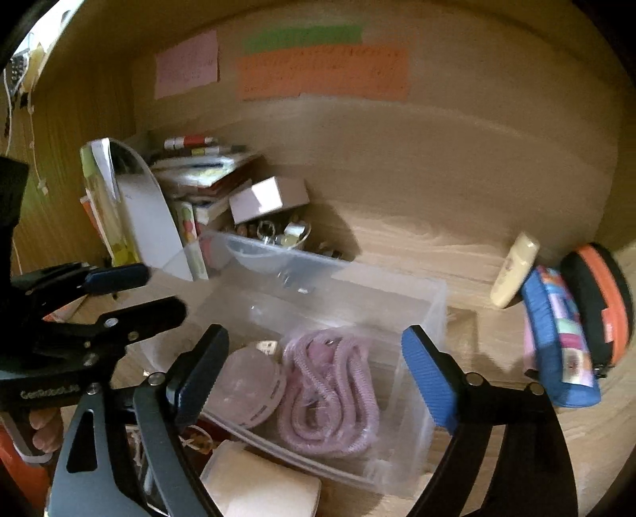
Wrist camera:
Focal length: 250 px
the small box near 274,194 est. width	37 mm
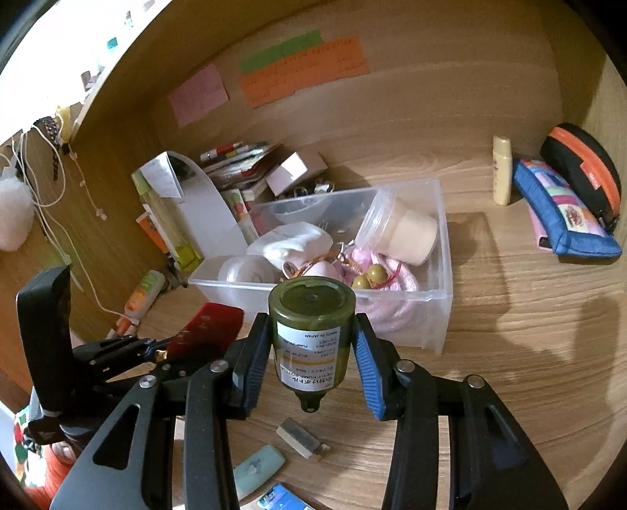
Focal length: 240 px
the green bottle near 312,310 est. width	35 mm
